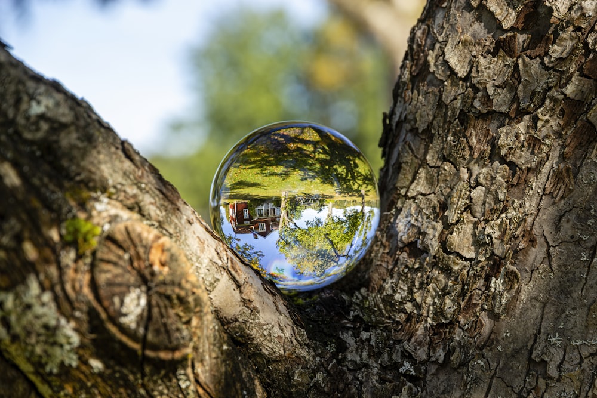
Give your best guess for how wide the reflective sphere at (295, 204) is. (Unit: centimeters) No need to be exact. 8 centimeters
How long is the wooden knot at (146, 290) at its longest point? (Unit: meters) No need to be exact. 0.06 meters
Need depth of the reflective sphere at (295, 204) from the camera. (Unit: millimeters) 319 millimeters
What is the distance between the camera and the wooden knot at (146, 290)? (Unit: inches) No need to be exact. 10 inches
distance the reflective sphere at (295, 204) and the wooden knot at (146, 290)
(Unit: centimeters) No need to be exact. 10 centimeters
